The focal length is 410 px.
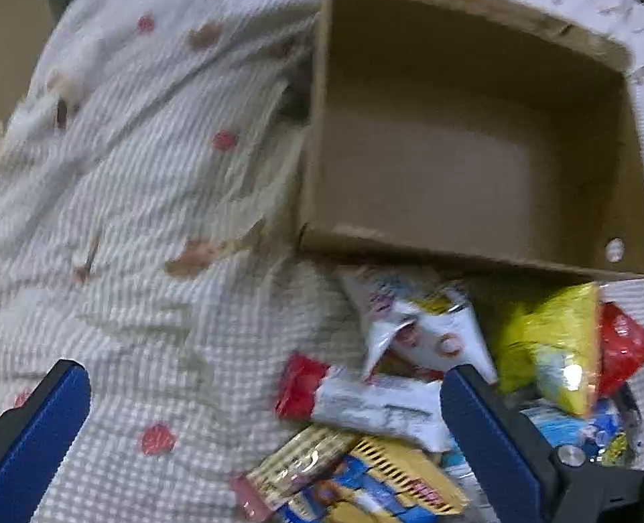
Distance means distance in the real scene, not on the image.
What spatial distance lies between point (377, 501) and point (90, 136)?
0.286m

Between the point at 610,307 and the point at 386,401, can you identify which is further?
the point at 610,307

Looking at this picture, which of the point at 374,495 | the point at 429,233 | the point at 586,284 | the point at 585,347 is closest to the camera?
the point at 374,495

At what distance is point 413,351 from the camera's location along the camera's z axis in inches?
7.85

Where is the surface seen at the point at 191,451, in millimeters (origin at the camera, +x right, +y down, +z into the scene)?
(-70, 108, 207)

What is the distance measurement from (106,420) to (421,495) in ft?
0.579

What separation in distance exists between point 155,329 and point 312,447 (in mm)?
114

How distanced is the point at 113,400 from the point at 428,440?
0.575 feet

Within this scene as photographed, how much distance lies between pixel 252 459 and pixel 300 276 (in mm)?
108

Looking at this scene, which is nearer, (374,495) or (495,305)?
(374,495)

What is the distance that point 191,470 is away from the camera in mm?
203

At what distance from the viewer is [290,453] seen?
0.191 m

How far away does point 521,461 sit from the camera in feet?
0.232

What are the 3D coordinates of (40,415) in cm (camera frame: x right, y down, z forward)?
(-6.1, 3.6, 7.2)

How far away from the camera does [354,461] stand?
17.7cm

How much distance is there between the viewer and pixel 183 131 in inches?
10.12

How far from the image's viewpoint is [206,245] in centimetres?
24.0

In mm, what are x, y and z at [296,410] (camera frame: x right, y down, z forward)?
(-11, 73, 192)

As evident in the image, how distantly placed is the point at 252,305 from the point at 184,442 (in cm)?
9.0

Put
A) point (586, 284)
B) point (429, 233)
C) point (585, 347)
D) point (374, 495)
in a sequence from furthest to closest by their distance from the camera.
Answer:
point (429, 233)
point (586, 284)
point (585, 347)
point (374, 495)

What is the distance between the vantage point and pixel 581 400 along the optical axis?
174mm

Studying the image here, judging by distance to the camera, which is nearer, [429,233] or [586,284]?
[586,284]

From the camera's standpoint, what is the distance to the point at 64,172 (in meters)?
0.240
